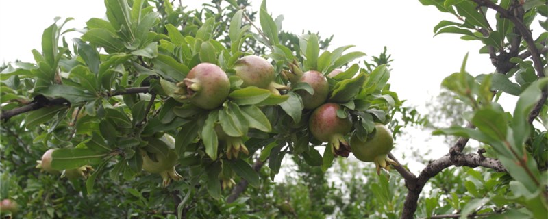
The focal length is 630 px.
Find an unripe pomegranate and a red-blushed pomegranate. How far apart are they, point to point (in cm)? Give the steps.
Unripe pomegranate: pixel (257, 73), depth ~ 86.5 cm
Red-blushed pomegranate: pixel (331, 128), depth ~ 87.4 cm
Difference in the image plane ~ 12.7 cm
Depth difference = 87.4 - 86.5 = 0.9 cm
Total distance = sqrt(difference in the image plane**2 + depth difference**2) = sqrt(12.7**2 + 0.9**2) = 12.7 cm
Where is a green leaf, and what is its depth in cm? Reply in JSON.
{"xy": [75, 158], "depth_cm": 89.5}
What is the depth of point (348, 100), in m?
0.900
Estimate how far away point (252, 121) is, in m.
0.804
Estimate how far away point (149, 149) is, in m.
0.920
